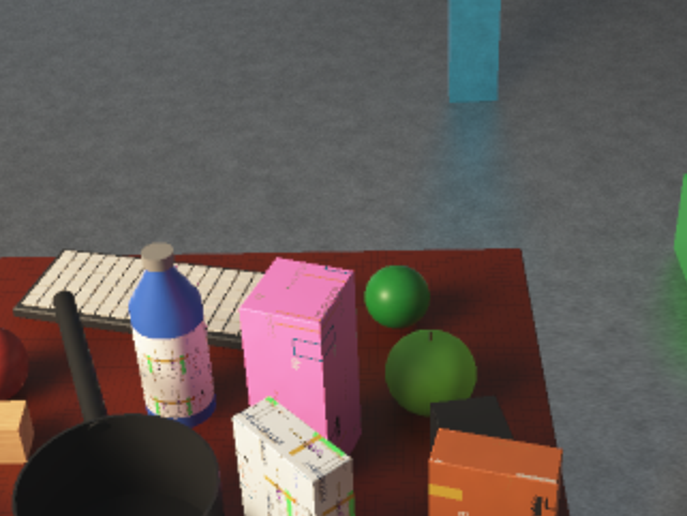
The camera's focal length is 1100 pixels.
How far from the camera would you say the ball seen at 397,296 is in centimeters?

114.7

How far from the camera would you say the box seen at 296,489 is in centimeters?

79.0

How far from the camera would you say pixel 178,298 is in centimeters?

99.8

How far from the camera would you say the pot seen at 114,508 is in centimeters?

97.3

